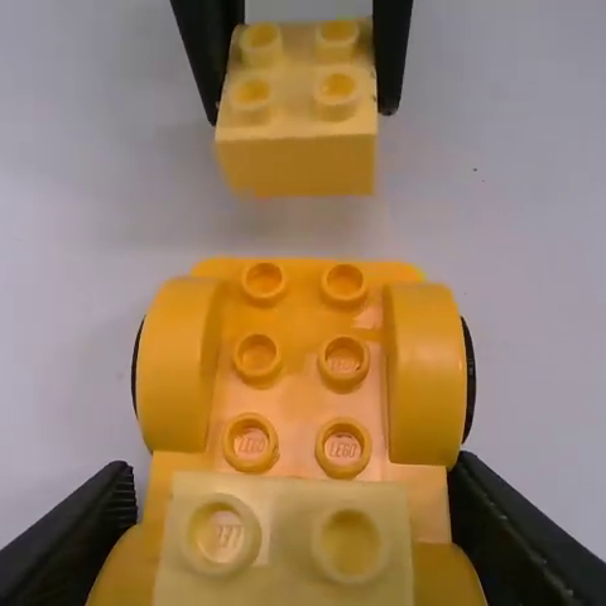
Prompt: How far back from the lens is the pale yellow block near (x=282, y=556)?
A. 0.067 m
B. 0.126 m
Response: A. 0.067 m

Prompt: Where is the pale yellow block near (x=282, y=556) left-right relative to the gripper fingers, and how far?
Response: Left 0.001 m

